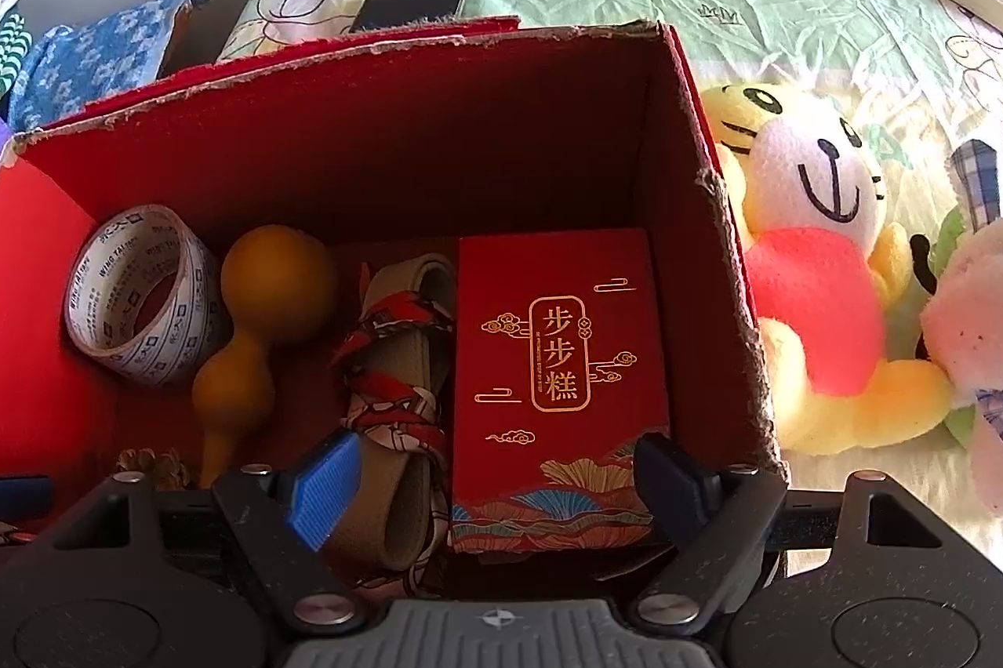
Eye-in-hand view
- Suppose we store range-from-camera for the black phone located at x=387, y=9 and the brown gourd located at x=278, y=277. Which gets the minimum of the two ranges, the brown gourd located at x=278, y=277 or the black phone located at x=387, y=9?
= the brown gourd
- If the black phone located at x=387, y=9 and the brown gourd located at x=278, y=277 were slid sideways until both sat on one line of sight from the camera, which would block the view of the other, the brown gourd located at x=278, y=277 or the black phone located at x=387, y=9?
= the brown gourd
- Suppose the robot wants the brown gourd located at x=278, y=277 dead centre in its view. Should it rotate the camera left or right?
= left
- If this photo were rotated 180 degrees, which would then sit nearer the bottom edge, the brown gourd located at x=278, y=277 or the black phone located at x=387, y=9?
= the black phone
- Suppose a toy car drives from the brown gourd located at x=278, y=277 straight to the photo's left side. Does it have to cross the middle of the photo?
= no
